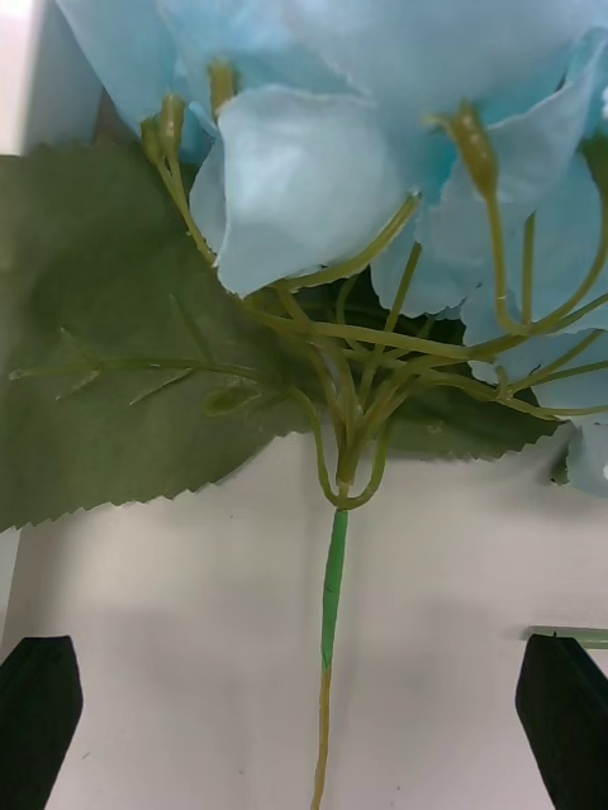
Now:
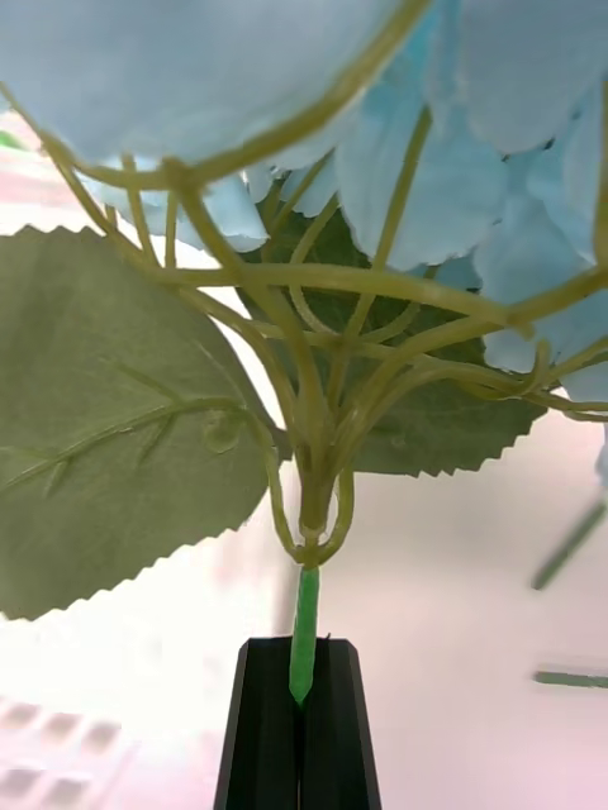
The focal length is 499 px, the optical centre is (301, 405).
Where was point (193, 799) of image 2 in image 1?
out of view
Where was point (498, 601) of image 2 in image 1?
[485, 506]
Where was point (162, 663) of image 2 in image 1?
out of view
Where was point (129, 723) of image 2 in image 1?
out of view
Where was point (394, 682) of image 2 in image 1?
[277, 654]
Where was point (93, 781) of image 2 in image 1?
out of view
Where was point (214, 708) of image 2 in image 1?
out of view
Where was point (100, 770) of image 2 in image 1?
out of view
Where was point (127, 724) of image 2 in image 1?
out of view
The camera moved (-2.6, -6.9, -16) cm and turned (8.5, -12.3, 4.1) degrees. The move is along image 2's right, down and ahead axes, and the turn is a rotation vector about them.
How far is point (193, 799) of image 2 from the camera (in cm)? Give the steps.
Match in image 1: out of view, so can't triangulate
Depth by eye ≈ 25.3 cm
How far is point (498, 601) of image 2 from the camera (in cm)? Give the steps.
Match in image 1: (485, 506)
Lens distortion: small
Corrected for the turn = (485, 506) rotated by (-8.5, 12.3, -4.1) degrees = (643, 583)
Disparity in x = 643 − 498 = 145 px
Pixels from centre = 643 − 301 = 342 px
Depth = (focal length × move right − pixels from centre × move ahead) ÷ disparity = (499 × (-2.6) − 342 × (-16)) ÷ 145 = (-1297.4 − (-5472)) ÷ 145 = 4174.6 ÷ 145 = 28.8 cm
